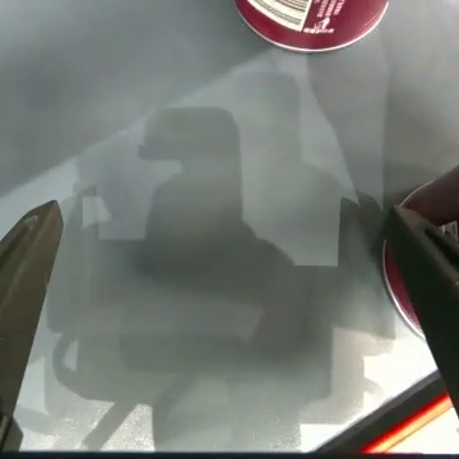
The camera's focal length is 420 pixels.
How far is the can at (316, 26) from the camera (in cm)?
17.7
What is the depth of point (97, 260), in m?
0.164
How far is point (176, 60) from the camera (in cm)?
18.3
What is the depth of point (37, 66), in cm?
18.5
